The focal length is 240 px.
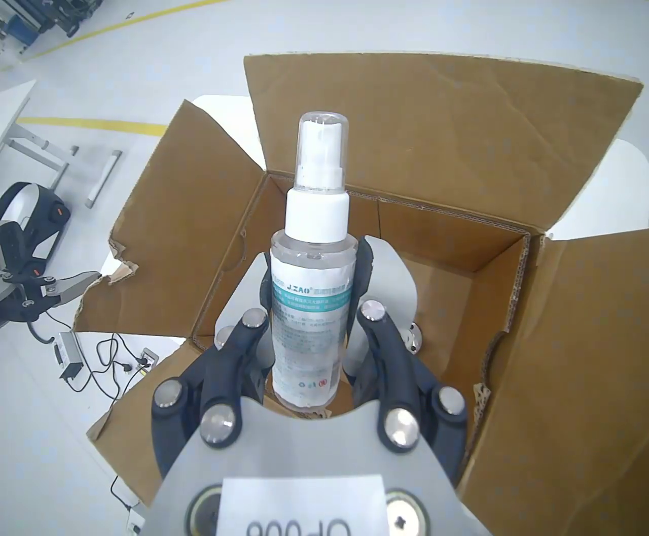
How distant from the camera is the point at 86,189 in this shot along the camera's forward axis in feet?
5.476

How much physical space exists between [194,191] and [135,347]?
1.351 metres

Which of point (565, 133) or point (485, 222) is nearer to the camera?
point (565, 133)

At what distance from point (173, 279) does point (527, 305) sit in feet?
1.078

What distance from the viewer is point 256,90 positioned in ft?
0.787

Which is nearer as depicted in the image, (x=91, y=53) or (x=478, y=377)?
(x=478, y=377)

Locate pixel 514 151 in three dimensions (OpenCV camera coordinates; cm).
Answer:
(14.9, -8.2, 16.8)

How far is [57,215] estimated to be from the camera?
5.242ft

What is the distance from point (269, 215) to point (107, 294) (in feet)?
0.667

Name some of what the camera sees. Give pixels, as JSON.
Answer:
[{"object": "clear spray bottle", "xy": [317, 214]}]

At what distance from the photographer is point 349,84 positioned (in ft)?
0.636

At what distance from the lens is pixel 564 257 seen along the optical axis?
17.4 cm

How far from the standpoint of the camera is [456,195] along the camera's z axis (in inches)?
8.53

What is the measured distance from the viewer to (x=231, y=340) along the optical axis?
0.269 ft

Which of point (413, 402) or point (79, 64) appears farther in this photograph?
point (79, 64)

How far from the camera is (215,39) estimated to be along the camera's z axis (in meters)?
1.756

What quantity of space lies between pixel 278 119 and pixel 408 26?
175.0 centimetres

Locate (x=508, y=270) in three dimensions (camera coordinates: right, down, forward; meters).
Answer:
(0.192, 0.008, 0.228)
